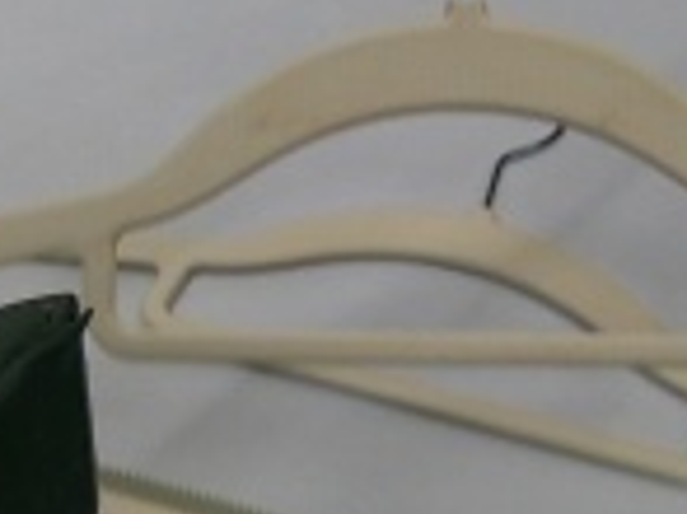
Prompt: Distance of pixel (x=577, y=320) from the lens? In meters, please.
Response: about 0.274 meters

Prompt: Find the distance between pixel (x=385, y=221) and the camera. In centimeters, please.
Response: about 29.9 centimeters

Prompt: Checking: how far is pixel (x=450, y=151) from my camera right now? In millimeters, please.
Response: about 324 millimeters

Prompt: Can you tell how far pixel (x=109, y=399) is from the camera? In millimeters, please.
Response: about 255 millimeters

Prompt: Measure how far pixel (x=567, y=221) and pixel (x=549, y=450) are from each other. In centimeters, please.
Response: about 8.4 centimeters

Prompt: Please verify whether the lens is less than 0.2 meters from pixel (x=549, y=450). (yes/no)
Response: no

